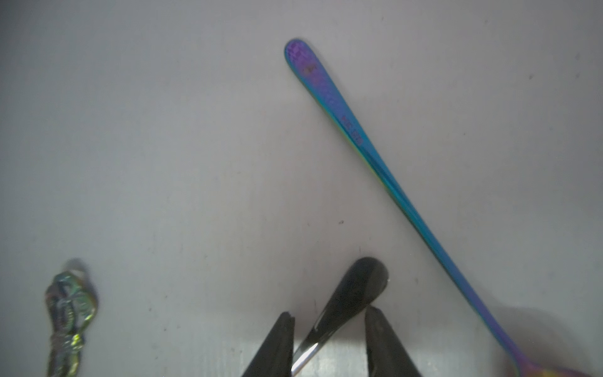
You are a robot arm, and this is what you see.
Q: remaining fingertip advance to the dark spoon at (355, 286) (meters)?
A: 0.007 m
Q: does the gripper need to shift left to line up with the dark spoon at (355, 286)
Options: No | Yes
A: No
